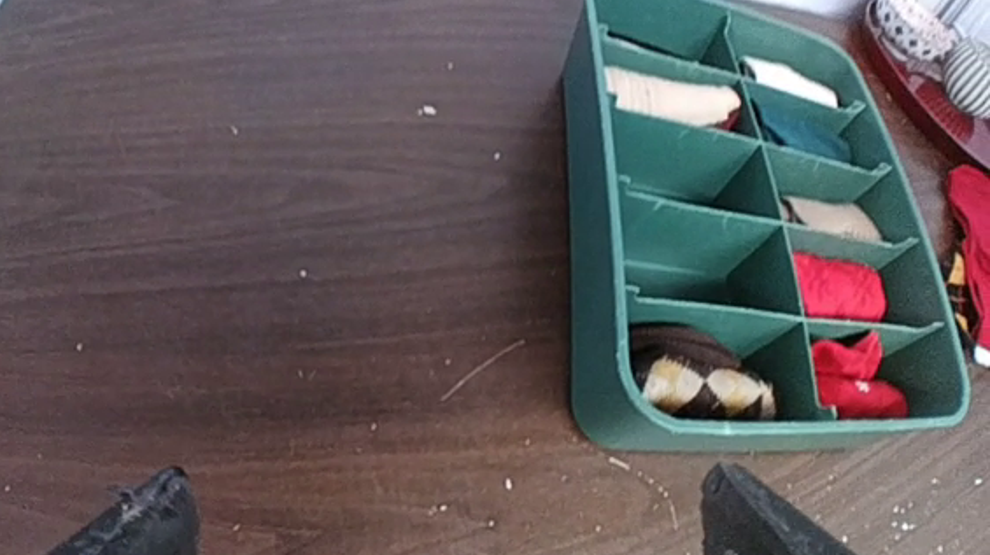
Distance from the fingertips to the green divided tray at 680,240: 26.1 centimeters.
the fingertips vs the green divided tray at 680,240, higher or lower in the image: Lower.
